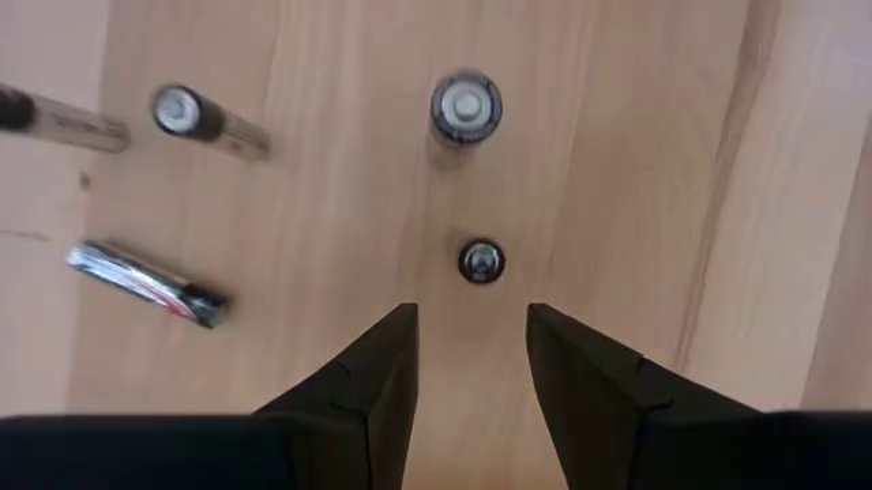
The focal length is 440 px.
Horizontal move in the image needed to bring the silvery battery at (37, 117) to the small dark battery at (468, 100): right.
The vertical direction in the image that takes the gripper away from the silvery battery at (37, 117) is down.
